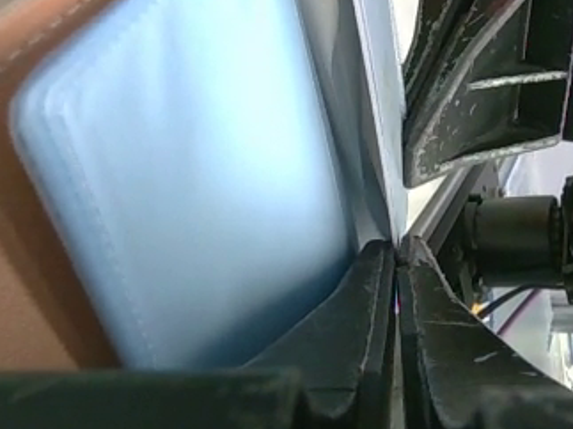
Please tell me whether the surface at 368,162 or the surface at 440,385 is farther from the camera. Answer: the surface at 368,162
Distance of the surface at 62,254 from the lens? Answer: roughly 3.2 inches
What distance is the surface at 27,270 from the camera at? Answer: roughly 3.1 inches
Give me the direct distance from the surface at 87,247 to the surface at 190,151. Answer: roughly 0.7 inches
Please determine how far apart the surface at 368,162 and the surface at 440,385 are. Answer: roughly 2.5 inches
Tell me the distance between the camera and the surface at 190,151. Answer: roughly 3.5 inches
The surface at 39,213 — depth? Answer: roughly 3.1 inches
